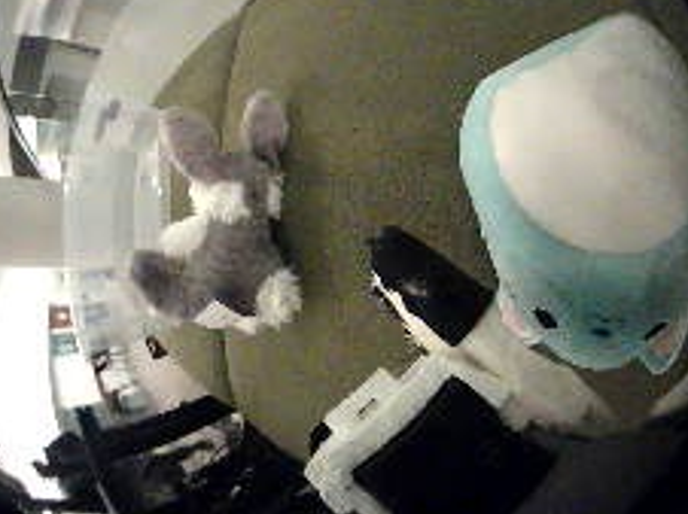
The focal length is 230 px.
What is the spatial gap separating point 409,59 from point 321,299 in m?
0.202

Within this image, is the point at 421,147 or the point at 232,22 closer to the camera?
the point at 421,147

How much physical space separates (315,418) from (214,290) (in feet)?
0.562

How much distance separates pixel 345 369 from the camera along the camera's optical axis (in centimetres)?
18.6

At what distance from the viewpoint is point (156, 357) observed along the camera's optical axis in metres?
1.693

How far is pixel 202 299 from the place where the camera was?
0.477 feet

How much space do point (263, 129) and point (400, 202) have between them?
0.128 m

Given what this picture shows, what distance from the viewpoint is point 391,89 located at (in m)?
0.142

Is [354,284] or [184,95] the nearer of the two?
[354,284]

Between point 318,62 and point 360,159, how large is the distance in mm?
118

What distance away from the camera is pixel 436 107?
130mm

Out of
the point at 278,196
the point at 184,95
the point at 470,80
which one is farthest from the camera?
the point at 184,95

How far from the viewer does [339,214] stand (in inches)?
6.58

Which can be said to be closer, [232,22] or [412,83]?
[412,83]

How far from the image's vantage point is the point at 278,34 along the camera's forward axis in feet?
0.633

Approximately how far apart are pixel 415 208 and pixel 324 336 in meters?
0.124

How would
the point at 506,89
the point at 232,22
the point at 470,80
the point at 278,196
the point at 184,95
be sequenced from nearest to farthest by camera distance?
the point at 506,89 < the point at 470,80 < the point at 278,196 < the point at 232,22 < the point at 184,95

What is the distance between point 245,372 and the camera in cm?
27.4

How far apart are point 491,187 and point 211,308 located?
15.6cm

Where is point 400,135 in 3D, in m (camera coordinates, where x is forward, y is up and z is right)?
(0.143, 0.083, 0.040)

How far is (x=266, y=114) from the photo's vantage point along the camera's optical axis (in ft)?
0.540

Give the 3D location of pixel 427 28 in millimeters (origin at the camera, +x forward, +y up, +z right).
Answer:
(120, 175, 72)

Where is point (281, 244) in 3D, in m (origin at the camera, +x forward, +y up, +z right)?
(0.199, 0.010, -0.055)
